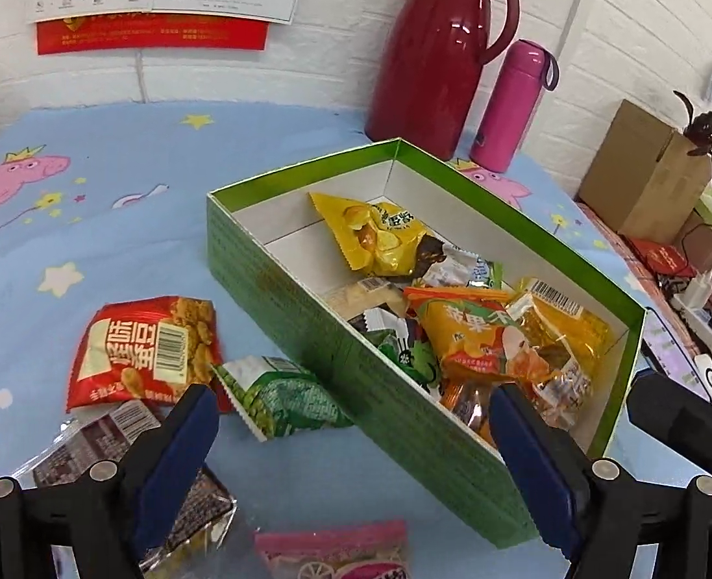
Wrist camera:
Please identify which of the spot at (535,339) and the spot at (52,427) is nearest the camera.
1: the spot at (52,427)
2: the spot at (535,339)
1: the spot at (52,427)
For this image, determine the depth of the spot at (566,93).
1: 60 cm
2: 36 cm
1: 60 cm
the depth at the spot at (434,4)?
1: 21 cm
2: 39 cm
2: 39 cm
Check if the spot at (375,19) is closer to camera than the spot at (526,430).
1: Yes
2: No
2: No
Distance of the spot at (418,17) from the lens?
1: 62 cm
2: 40 cm
2: 40 cm
What's the straight distance from the spot at (434,4) over to the spot at (535,339)?
1: 7 cm
2: 22 cm
3: 40 cm
4: 13 cm
3: 40 cm
